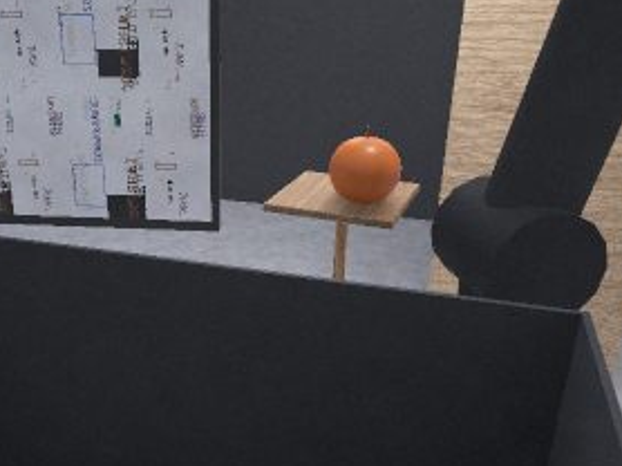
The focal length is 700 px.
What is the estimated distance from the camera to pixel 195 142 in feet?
2.343

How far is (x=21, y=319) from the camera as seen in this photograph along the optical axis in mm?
459

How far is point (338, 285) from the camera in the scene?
40.1cm

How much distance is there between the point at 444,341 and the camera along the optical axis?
0.400 m

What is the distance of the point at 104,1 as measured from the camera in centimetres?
66.4

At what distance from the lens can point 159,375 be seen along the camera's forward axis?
44.9 centimetres

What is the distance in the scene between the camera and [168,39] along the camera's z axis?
67.8 cm

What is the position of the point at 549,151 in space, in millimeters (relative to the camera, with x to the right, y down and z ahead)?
(155, -54, 502)

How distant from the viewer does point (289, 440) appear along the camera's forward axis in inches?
17.51

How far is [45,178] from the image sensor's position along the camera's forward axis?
72.5 cm
